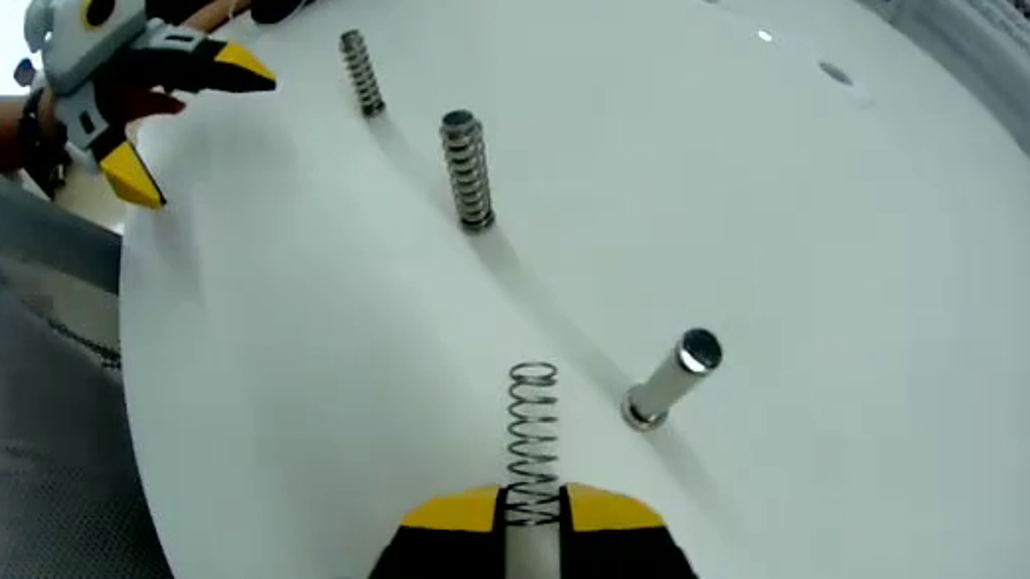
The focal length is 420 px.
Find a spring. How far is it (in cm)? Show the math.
Position in the image: (530, 441)
Endpoints: (507, 443), (556, 443)
Span in pixels = 556 − 507 = 49 px
Real span ≈ 1.7 cm
Depth = focal length × real span ÷ span in pixels = 420 × 1.7 ÷ 49 = 14.6 cm
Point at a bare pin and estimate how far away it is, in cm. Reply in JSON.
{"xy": [671, 376], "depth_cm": 9.9}
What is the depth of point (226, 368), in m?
0.146
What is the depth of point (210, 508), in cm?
11.5
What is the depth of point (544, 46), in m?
0.268
